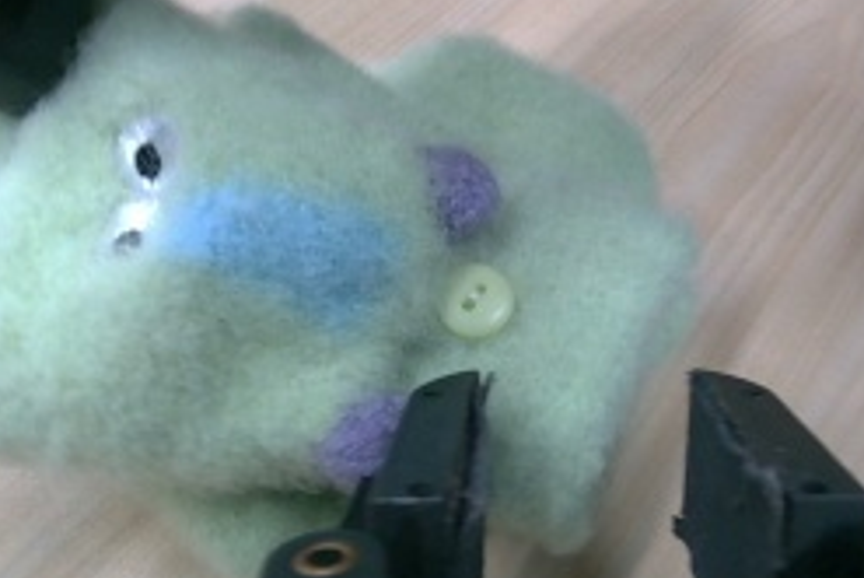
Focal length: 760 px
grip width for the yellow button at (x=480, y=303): 0.5 in
